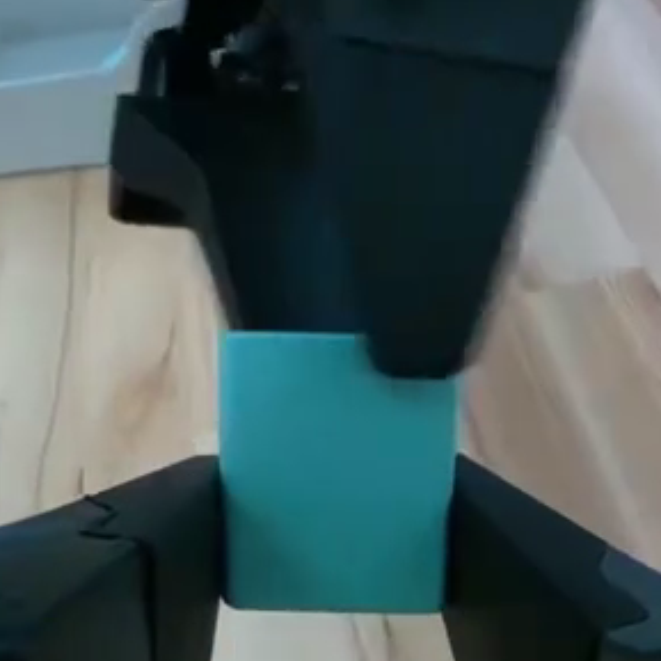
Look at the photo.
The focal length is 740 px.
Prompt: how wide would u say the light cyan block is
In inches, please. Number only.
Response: 1.1

